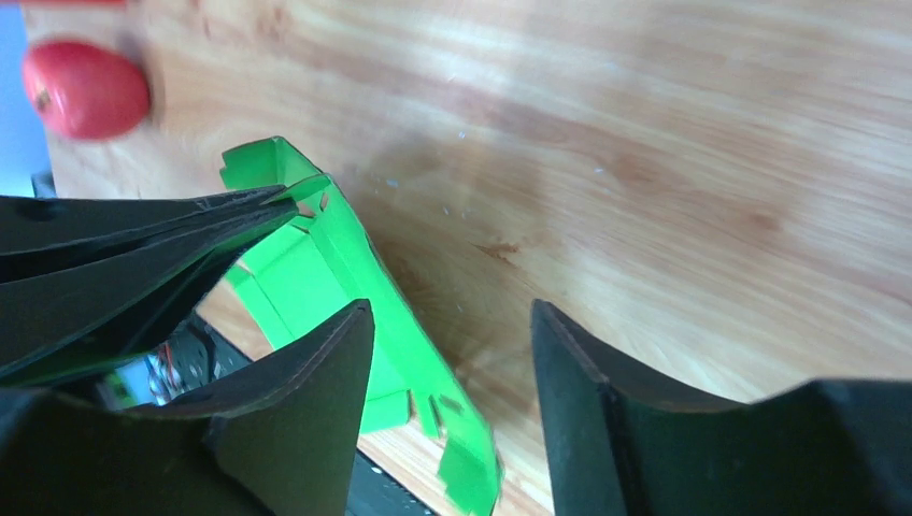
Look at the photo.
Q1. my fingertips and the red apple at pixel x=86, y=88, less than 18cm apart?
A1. no

